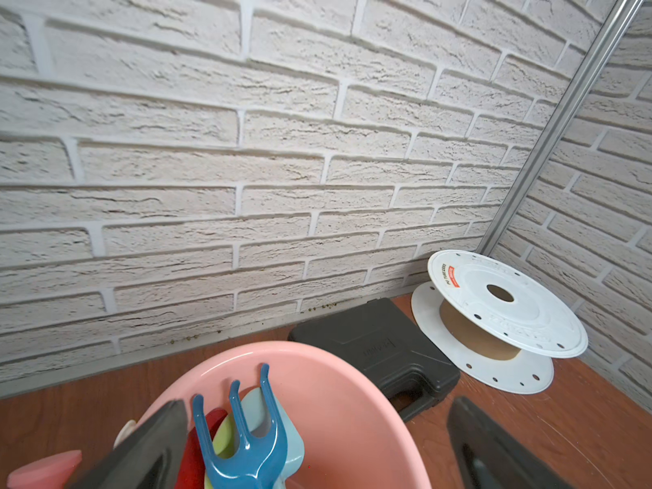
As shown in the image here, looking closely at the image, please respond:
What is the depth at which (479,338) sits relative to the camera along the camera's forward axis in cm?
54.3

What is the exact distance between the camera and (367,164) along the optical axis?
471 millimetres

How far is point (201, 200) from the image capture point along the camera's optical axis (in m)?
0.365

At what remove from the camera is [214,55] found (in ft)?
0.954

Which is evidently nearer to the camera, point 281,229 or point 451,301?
point 281,229

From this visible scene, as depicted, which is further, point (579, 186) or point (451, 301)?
point (579, 186)

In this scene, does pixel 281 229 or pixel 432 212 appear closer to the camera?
pixel 281 229

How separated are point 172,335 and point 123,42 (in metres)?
0.384

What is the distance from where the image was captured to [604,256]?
2.037 ft

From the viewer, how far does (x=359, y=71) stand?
0.377 m

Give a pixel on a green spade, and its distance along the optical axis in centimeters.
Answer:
(225,435), 24.5 centimeters

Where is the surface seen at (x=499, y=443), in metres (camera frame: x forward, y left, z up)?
(0.069, -0.044, -0.047)

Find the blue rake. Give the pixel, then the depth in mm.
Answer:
[246,445], 238 mm

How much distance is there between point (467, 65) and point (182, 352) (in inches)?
25.32

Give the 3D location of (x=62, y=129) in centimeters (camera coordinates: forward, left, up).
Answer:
(26.2, 25.7, 10.5)

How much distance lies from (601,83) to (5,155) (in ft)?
3.229

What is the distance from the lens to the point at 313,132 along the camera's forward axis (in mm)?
391

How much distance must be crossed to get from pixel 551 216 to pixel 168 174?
83.4cm

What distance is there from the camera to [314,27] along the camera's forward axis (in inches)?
12.73
